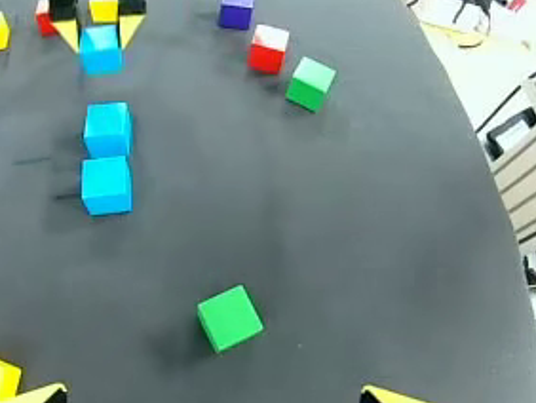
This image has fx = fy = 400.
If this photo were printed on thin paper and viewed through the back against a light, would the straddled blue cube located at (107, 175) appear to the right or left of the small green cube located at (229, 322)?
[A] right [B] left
A
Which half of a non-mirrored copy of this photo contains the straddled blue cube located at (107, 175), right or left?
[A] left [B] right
A
